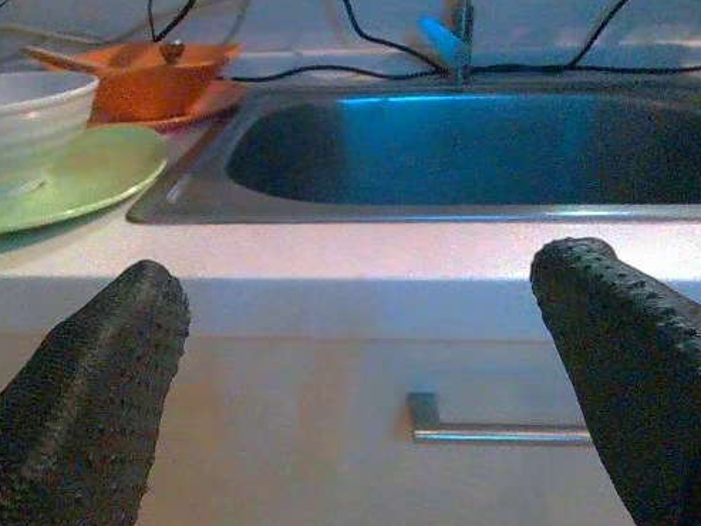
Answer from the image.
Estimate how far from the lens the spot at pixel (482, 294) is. About 27.1 centimetres from the camera.
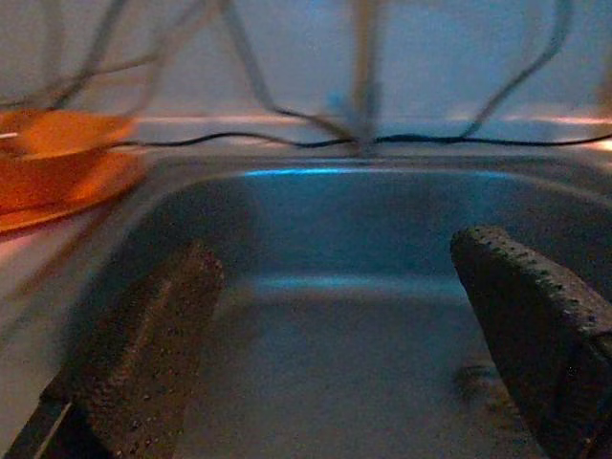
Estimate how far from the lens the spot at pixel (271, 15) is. About 42.3 centimetres from the camera.
